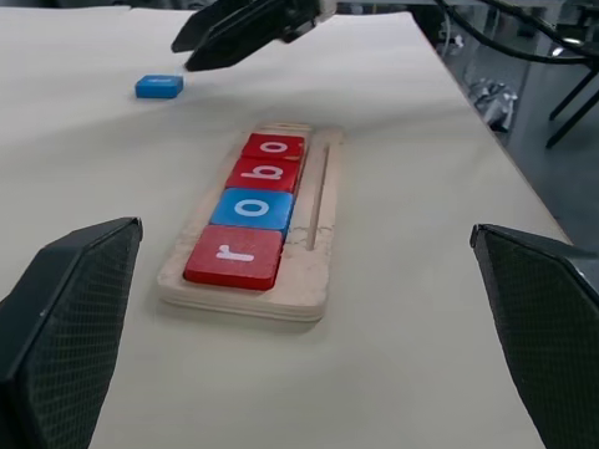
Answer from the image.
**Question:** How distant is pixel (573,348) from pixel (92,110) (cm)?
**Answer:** Straight line: 34.5 cm.

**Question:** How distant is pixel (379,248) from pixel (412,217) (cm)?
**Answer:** Straight line: 3.4 cm.

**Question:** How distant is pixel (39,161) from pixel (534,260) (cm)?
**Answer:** Straight line: 26.7 cm.

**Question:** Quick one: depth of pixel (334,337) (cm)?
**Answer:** It's about 16.4 cm away.

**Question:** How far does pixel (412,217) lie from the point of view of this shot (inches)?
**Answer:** Somewhere near 9.2 in.

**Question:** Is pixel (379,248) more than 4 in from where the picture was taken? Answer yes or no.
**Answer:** Yes.

